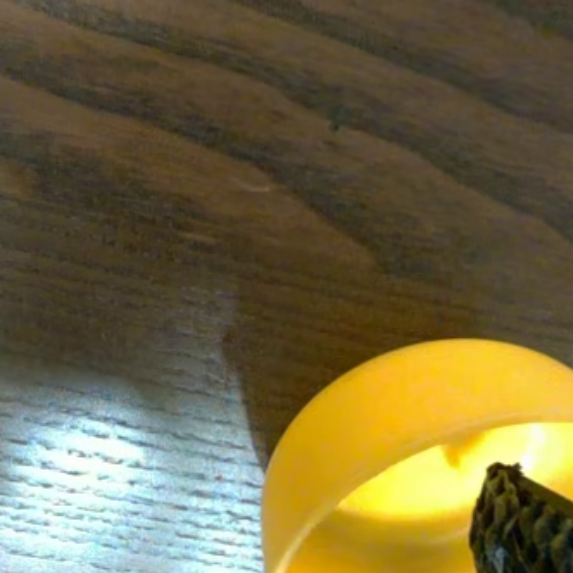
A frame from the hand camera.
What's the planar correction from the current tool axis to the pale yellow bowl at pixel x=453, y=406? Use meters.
Right 0.031 metres / up 0.031 metres.
